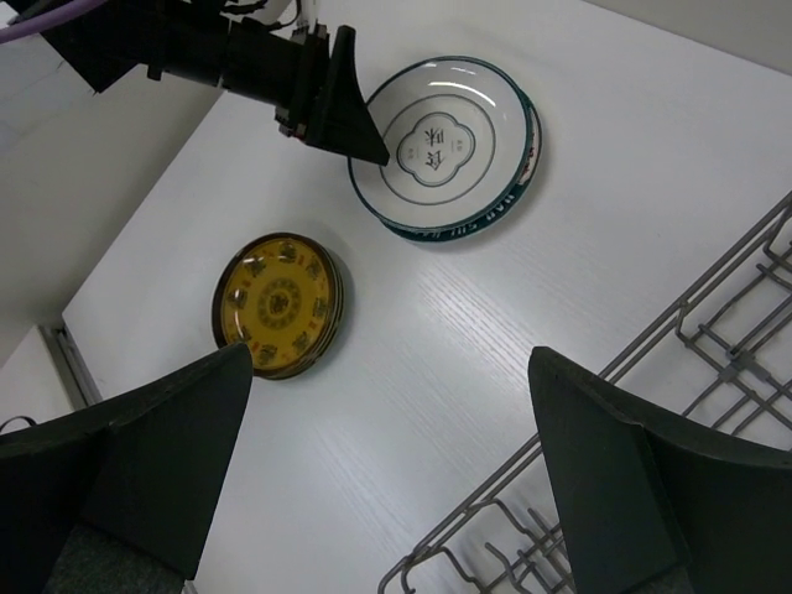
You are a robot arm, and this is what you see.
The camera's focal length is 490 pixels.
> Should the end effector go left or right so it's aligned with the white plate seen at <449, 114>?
The answer is right.
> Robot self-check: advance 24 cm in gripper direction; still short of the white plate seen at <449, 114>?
Yep.
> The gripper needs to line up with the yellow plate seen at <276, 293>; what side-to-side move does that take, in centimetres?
Around 13.3 cm left.
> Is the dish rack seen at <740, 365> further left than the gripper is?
Nope.
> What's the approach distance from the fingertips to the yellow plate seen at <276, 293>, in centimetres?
It's 24.6 cm.
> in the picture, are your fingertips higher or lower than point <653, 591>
In the picture, the fingertips appear higher than point <653, 591>.
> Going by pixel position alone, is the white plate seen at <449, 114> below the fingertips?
Nope.
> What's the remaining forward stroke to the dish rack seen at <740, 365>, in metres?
About 0.098 m.
